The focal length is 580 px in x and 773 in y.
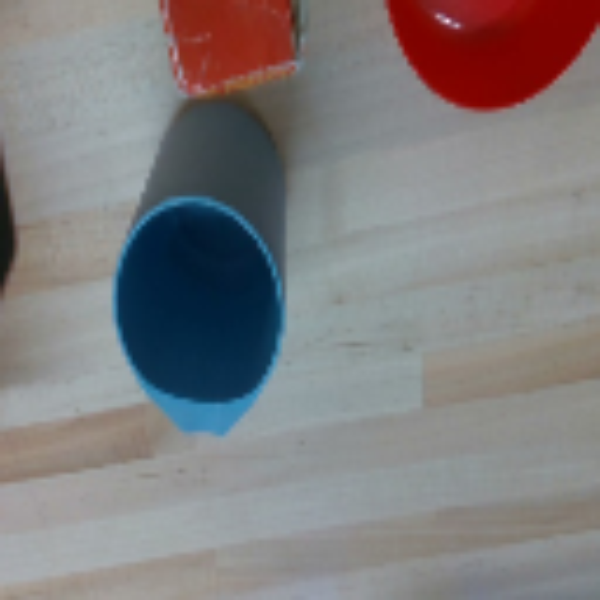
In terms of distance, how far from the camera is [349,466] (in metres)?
0.412

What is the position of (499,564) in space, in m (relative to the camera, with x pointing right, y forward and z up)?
(0.151, 0.443, -0.151)

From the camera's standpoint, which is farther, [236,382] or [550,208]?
[550,208]

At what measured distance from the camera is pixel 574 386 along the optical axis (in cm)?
39.1

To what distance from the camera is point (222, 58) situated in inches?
6.43

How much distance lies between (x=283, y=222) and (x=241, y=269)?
0.057 m

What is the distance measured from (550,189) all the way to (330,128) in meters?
0.134

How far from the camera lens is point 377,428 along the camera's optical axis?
402 millimetres

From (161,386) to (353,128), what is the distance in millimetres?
152

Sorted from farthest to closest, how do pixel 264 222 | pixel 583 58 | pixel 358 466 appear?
1. pixel 358 466
2. pixel 583 58
3. pixel 264 222

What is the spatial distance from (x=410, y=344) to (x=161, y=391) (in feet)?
0.580

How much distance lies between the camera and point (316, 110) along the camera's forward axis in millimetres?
325

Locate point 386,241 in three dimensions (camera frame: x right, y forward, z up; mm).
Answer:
(53, 354, 26)

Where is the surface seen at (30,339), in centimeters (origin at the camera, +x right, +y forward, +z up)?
(-17.3, 37.3, -2.0)

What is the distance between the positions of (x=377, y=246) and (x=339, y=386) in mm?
80

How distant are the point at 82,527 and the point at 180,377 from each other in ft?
0.675

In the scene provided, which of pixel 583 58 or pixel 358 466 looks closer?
pixel 583 58

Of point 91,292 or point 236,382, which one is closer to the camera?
point 236,382

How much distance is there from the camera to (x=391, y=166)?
0.338 metres

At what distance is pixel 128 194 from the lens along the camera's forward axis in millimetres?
339

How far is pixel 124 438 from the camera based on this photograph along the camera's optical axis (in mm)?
402

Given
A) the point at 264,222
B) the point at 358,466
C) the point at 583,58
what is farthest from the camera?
the point at 358,466

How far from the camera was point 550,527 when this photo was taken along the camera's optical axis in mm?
432
